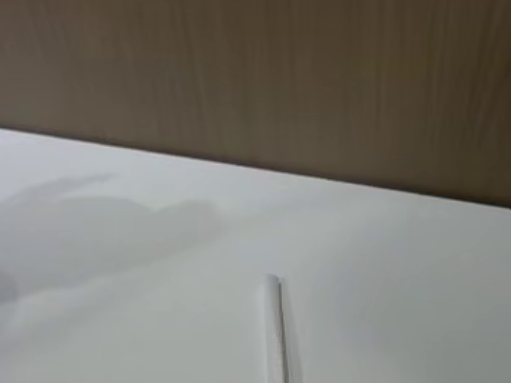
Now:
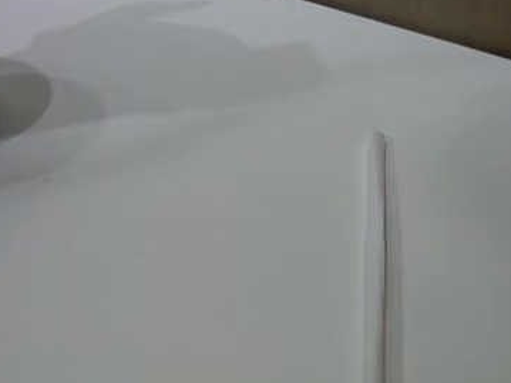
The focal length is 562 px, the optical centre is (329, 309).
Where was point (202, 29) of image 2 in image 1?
[107, 199]
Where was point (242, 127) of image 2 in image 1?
[149, 288]
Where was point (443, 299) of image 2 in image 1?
out of view
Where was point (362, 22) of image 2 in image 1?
[252, 174]
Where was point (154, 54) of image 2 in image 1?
[63, 230]
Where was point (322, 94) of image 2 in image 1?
[221, 246]
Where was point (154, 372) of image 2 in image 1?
out of view
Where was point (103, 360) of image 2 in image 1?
out of view
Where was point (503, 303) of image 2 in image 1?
out of view
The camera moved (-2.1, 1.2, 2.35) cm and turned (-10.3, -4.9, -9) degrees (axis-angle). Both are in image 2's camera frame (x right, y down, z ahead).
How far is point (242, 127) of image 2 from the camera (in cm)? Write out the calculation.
In image 1: (149, 288)
Lens distortion: small
Without the rotation = (149, 288) rotated by (10.3, 4.9, 9) degrees = (210, 162)
Shift in y = 162 - 127 = 35 px
Pixels from centre = 162 - 309 = -147 px
Depth = (focal length · move down - pixels from centre · move ahead) / shift = (562 · 1.2 - (-147) · 2.35) / 35 = (674.4 - (-345.45)) / 35 = 1019.85 / 35 = 29.1 cm
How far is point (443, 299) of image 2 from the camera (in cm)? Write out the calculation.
In image 1: out of view, so can't triangulate
Depth by eye ≈ 22.4 cm
